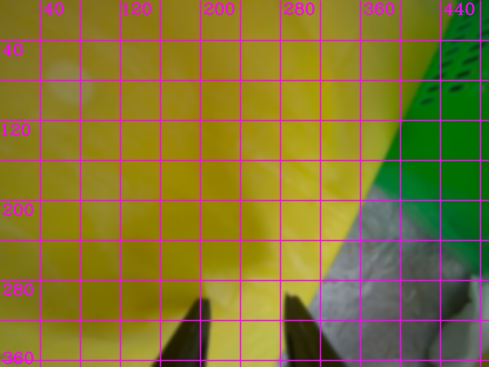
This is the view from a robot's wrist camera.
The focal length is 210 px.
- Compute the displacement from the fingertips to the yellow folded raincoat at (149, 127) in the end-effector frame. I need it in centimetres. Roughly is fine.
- Should be 4 cm to the left, 7 cm up and 2 cm forward.
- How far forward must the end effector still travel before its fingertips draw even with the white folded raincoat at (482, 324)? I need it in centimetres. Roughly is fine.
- 11 cm in the pointing direction.
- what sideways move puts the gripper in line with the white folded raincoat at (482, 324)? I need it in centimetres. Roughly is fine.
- Just about 32 cm to the right.
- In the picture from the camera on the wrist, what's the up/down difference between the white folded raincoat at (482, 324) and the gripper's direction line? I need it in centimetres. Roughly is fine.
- 20 cm down relative to the gripper axis.
